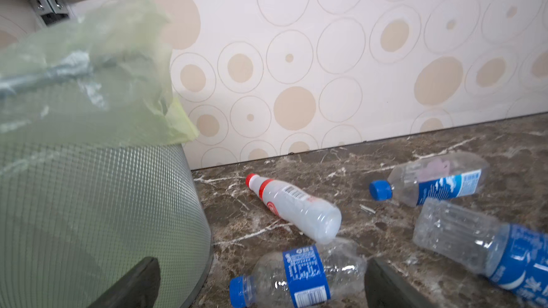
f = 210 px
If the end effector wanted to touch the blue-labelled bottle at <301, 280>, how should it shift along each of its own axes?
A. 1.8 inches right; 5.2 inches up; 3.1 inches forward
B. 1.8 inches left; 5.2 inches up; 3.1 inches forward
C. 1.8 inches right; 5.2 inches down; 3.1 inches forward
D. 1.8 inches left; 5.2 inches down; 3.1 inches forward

C.

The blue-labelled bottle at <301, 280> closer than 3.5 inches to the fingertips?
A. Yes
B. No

B.

